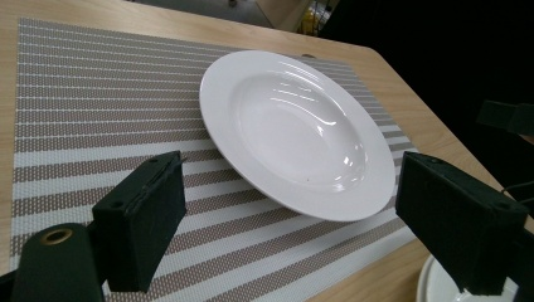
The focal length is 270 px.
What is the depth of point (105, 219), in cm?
6.1
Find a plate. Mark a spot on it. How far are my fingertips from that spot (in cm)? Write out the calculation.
Where the fingertips would meet: at (291, 166), depth: about 11.2 cm
Plate: at (297, 136), depth: about 29.9 cm
Ahead = object depth - fingertip depth = 29.9 - 11.2 = 18.7 cm
Right of the fingertips: about 2.4 cm
Down from the fingertips: about -2.2 cm
Straight-line distance = sqrt(ahead^2 + right^2 + down^2) = sqrt(18.7^2 + 2.4^2 + (-2.2)^2) = 19.0 cm
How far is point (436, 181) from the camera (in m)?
0.077
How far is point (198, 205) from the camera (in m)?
0.203
